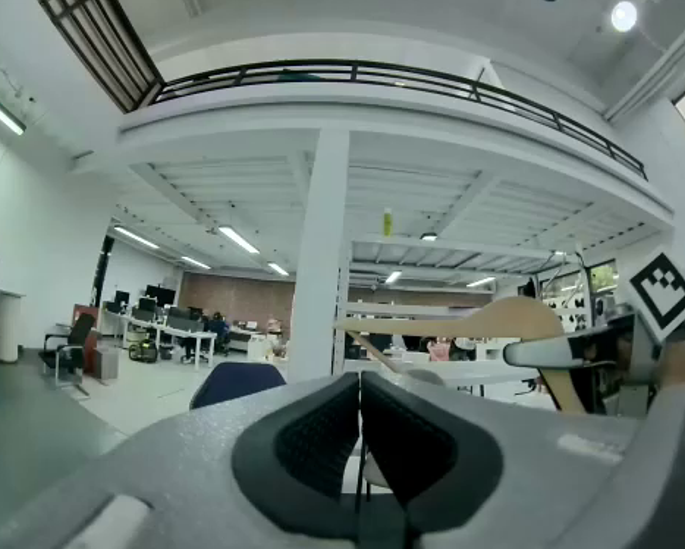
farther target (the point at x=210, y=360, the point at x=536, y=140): point at x=210, y=360
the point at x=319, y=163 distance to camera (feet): 4
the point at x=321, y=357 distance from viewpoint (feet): 4
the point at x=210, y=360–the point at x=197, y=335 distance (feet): 3
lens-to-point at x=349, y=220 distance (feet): 11
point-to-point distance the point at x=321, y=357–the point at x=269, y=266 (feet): 16
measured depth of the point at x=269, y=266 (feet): 18
